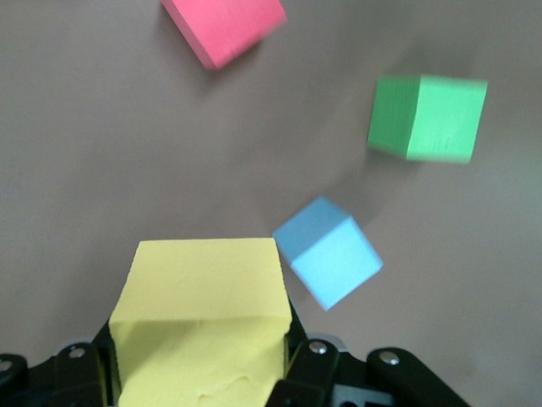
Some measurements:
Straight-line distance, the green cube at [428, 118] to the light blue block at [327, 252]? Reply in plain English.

13 centimeters

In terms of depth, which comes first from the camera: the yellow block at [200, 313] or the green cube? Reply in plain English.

That would be the yellow block.

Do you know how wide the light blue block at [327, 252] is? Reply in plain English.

6 centimeters, roughly.

